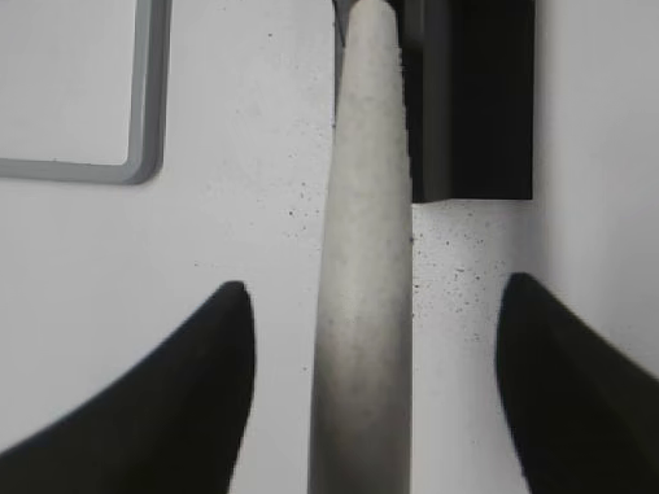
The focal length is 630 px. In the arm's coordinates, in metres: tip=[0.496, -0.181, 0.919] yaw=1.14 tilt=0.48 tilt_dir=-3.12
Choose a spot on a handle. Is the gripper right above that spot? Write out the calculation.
Handle: pixel (366, 234)
Going straight down, the gripper lands at: (377, 328)
Gap right in the image ~ -0.001 m
Gap up in the image ~ 0.018 m
Image right, in the arm's axes = (cos(yaw), sin(yaw)) = (cos(1.14), sin(1.14)) = (0.418, 0.909)
Image up, in the arm's axes = (-sin(yaw), cos(yaw)) = (-0.909, 0.418)
Move = gap right * image right + gap up * image up = -0.001 * (0.418, 0.909) + 0.018 * (-0.909, 0.418) = (-0.017, 0.007) m
New position = tip + move = (0.496, -0.181) + (-0.017, 0.007) = (0.479, -0.174) m
Length of the move = sqrt((-0.017)**2 + 0.007**2) = 0.018 m
Lined up (within 0.02 m)? 0.018 < 0.02, so yes
